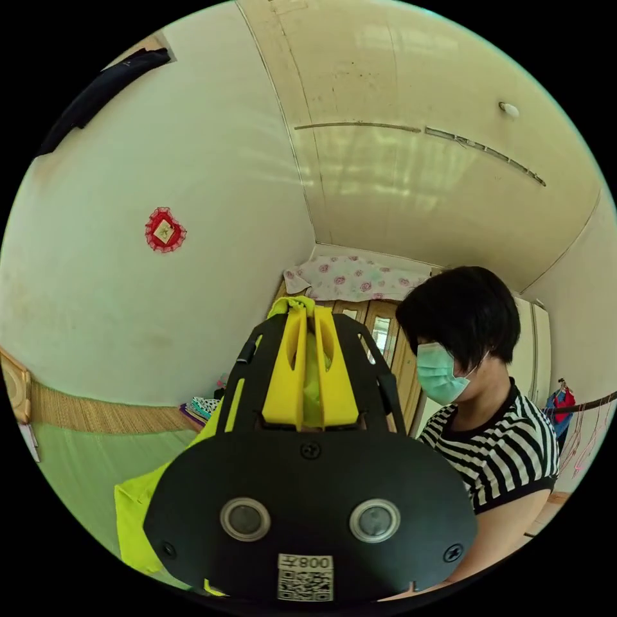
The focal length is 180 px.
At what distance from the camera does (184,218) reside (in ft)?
3.069

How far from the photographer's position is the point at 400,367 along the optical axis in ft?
5.454

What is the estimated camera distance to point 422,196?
60.45 inches

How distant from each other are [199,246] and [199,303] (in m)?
0.442

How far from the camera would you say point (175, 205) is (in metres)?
0.835

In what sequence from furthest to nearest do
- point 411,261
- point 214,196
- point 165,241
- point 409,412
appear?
point 411,261 > point 409,412 > point 214,196 > point 165,241

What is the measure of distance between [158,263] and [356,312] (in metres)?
1.876

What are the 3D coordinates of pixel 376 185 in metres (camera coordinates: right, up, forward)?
(0.748, 1.497, 1.693)

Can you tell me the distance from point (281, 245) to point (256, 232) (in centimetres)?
50.3

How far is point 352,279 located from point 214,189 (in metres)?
1.668

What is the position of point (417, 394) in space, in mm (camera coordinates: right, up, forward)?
(1051, -800, 1518)

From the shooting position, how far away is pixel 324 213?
7.755 ft

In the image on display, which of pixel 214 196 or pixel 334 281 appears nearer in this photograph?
pixel 214 196

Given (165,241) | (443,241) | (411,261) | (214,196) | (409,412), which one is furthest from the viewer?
(411,261)

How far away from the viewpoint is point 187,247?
104.3 cm

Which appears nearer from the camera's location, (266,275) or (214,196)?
(214,196)

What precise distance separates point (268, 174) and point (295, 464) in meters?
2.117

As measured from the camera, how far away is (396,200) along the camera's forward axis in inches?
68.74

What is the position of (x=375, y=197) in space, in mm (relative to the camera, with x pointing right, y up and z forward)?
(766, 1417, 1835)

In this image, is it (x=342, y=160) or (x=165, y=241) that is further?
(x=342, y=160)

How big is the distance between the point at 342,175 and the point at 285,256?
1.247 meters

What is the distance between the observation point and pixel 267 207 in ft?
5.483

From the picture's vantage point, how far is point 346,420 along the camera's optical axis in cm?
6.1
